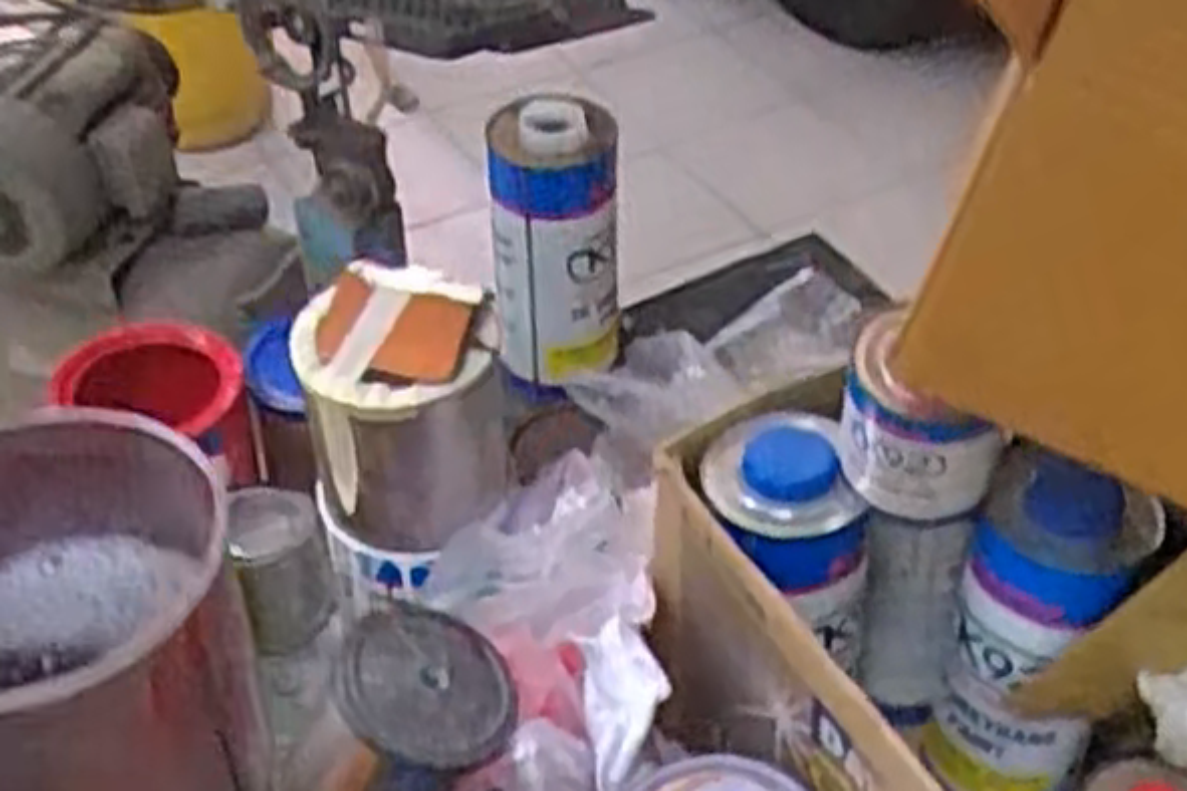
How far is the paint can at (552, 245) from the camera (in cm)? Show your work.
Edge pixels: (550, 92), (553, 398)
Real size ≈ 20.5 cm
Apparent size = √((553 - 550)² + (398 - 92)²) = 306 px
Focal length ≈ 1490 px
Distance = focal length × real size / apparent size = 1490 × 20.5 / 306 = 99.8 cm
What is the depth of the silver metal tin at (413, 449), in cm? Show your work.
Edge pixels: (358, 261), (413, 590)
Real size ≈ 17.0 cm
Apparent size = √((413 - 358)² + (590 - 261)²) = 334 px
Distance = focal length × real size / apparent size = 1490 × 17.0 / 334 = 75.8 cm
